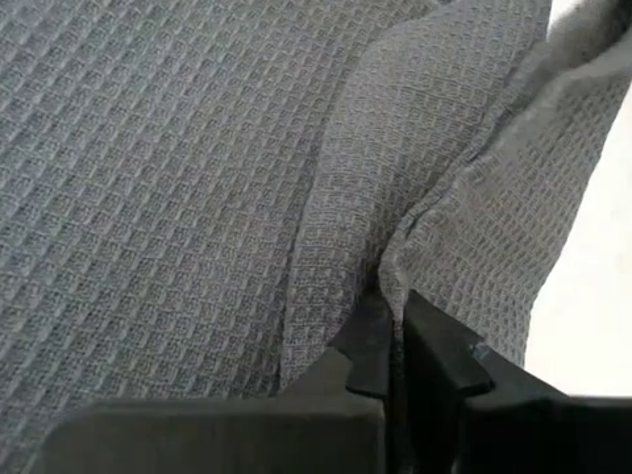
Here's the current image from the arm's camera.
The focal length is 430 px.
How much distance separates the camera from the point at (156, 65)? It's 10.4 centimetres away.
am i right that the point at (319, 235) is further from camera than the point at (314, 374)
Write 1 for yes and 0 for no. 1
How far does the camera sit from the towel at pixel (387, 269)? Around 10.2 centimetres.
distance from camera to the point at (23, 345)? Depth: 8.3 centimetres.
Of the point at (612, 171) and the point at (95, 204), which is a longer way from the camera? The farther one is the point at (612, 171).
